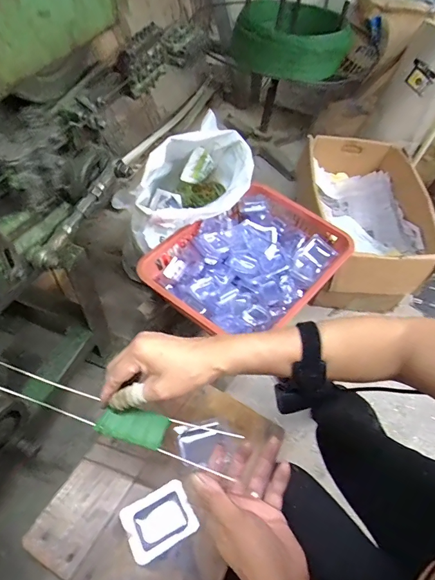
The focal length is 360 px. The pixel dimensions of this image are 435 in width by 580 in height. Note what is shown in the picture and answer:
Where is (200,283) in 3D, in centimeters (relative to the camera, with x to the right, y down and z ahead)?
(-4.5, -1.8, 96.7)

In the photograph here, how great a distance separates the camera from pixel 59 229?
640 mm

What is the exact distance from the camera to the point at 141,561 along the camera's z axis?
17.84 inches

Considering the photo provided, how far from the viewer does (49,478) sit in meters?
0.899

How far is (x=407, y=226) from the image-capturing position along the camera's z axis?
1383 millimetres

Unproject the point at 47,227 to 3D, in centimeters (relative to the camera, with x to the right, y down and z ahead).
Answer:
(-30.4, -11.1, 65.1)

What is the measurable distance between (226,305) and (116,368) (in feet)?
2.030

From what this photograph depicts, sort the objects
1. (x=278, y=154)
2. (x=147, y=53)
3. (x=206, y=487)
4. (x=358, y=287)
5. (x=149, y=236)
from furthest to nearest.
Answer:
(x=278, y=154) → (x=358, y=287) → (x=149, y=236) → (x=147, y=53) → (x=206, y=487)

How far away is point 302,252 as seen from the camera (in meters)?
1.049

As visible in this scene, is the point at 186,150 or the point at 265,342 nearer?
the point at 265,342

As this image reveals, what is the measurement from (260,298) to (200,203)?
0.398m

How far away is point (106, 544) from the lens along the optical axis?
1.577ft

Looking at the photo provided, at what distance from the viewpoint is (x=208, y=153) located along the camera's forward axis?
1.137 metres

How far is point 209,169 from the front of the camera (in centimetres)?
115.9

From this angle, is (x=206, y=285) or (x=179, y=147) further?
(x=179, y=147)

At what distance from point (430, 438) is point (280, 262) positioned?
2.270 feet

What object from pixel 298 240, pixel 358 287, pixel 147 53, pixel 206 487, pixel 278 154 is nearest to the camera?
pixel 206 487

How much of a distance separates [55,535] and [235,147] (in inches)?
38.72

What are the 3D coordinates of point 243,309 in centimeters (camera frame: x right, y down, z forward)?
(7.2, 5.4, 99.5)

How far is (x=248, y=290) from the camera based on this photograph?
100.8 centimetres

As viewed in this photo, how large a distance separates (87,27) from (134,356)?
22.85 inches

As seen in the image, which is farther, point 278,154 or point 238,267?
point 278,154
